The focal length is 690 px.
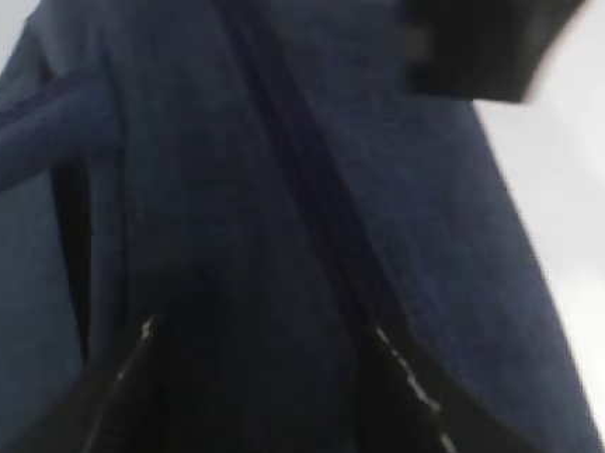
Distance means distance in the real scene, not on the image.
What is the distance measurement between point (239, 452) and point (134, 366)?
0.028m

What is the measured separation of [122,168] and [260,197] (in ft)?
0.081

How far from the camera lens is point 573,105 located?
0.454 m

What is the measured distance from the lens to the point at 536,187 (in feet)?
1.397

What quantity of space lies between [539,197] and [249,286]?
13.51 inches

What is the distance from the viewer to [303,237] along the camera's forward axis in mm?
119

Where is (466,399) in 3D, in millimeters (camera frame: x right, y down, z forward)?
(21, 22, 93)

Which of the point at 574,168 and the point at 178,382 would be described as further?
the point at 574,168

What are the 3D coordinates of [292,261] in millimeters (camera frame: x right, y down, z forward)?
(-2, 6, 118)

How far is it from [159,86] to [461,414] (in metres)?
0.074

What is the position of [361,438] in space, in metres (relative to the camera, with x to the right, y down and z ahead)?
(0.009, 0.034, 0.115)

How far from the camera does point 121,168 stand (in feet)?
0.389

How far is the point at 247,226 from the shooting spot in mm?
119

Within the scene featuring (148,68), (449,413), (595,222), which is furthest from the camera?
(595,222)

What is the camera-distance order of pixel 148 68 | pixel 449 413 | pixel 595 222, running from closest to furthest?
1. pixel 449 413
2. pixel 148 68
3. pixel 595 222

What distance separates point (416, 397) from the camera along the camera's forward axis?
0.092m

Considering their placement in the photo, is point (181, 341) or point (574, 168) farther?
point (574, 168)

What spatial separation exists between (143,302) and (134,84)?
1.54 inches

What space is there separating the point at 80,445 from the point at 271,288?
4.6cm

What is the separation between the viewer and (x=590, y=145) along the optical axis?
45.1 cm

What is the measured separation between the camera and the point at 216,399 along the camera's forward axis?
0.115 meters

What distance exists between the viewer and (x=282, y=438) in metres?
0.115

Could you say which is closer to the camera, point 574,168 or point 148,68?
point 148,68
